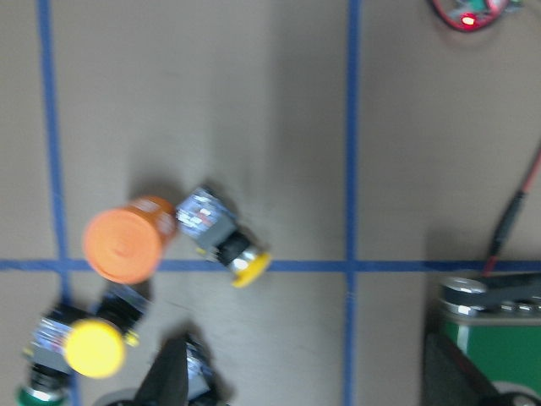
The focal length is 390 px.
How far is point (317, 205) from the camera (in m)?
0.331
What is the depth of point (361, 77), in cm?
31.8
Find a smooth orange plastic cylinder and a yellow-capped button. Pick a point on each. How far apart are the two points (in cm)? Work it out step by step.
Smooth orange plastic cylinder: pixel (127, 238), depth ≈ 24.7 cm
Yellow-capped button: pixel (95, 351), depth ≈ 25.8 cm
Difference in the image plane ≈ 7.9 cm
Depth difference = 25.8 − 24.7 = 1.1 cm
Straight-line distance = √(difference in the image plane² + depth difference²) = √(7.9² + 1.1²) = 8.0 cm
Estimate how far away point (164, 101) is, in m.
0.311
